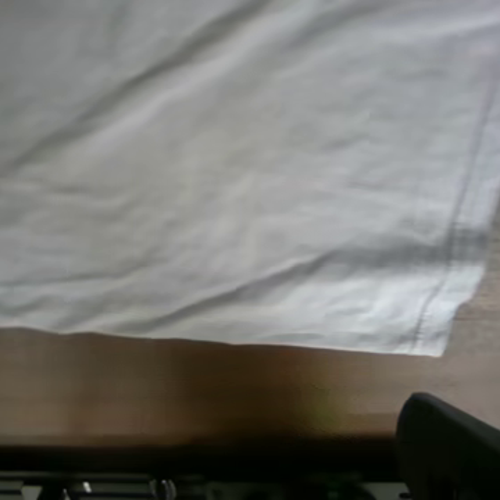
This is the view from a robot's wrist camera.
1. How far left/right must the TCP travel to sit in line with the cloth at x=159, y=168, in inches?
Left 0.7 inches.
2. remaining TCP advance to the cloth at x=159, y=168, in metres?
0.198 metres.
